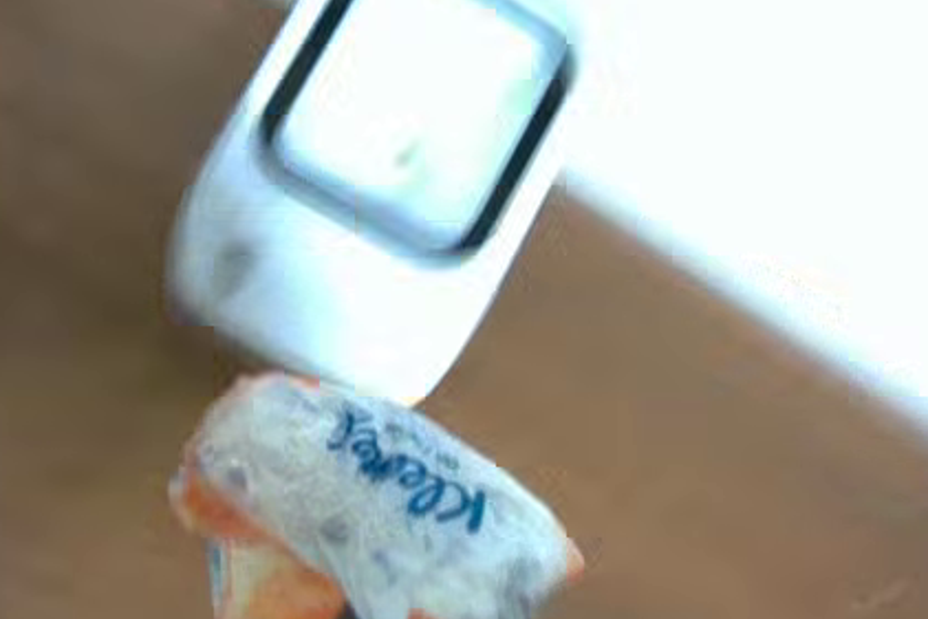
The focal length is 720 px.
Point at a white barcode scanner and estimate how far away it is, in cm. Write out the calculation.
Pixel: (364, 197)
Endpoints: (250, 85), (521, 239)
Span in pixels = √((521 - 250)² + (239 - 85)²) = 312 px
Physical span ≈ 9.1 cm
Distance = focal length · physical span / span in pixels = 720 · 9.1 / 312 = 21.0 cm
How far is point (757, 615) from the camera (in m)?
0.285
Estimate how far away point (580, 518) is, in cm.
27.4
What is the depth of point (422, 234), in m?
0.212
